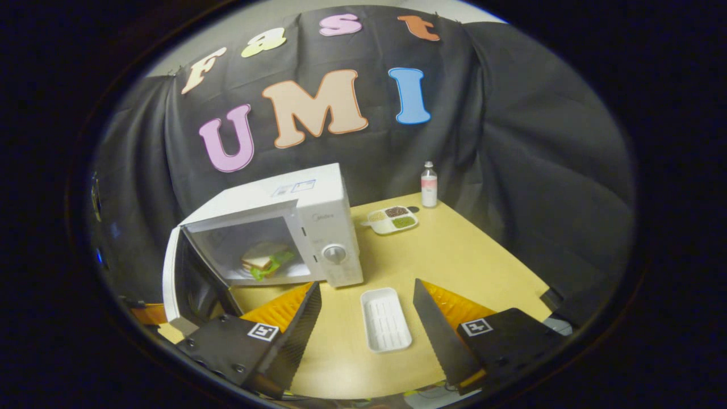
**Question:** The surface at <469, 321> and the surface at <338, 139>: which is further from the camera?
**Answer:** the surface at <338, 139>

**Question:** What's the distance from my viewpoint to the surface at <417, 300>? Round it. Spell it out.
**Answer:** thirteen centimetres

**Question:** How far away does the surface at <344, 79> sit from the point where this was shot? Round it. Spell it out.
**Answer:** fifty-one centimetres

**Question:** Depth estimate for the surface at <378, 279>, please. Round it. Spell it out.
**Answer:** forty centimetres

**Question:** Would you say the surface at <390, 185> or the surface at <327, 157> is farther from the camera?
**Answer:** the surface at <390, 185>

